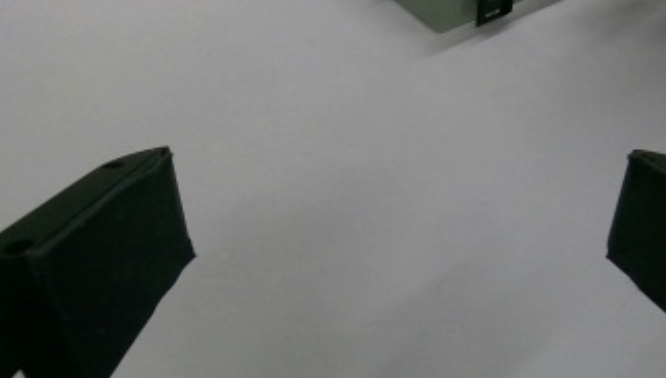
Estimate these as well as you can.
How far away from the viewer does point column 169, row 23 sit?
About 30.7 cm
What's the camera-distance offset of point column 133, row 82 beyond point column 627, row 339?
About 11.4 cm
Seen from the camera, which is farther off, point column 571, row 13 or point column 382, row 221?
Point column 571, row 13
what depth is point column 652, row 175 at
About 7.8 cm
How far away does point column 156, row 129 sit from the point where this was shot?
About 24.4 cm
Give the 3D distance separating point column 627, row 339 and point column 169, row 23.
About 31.0 cm
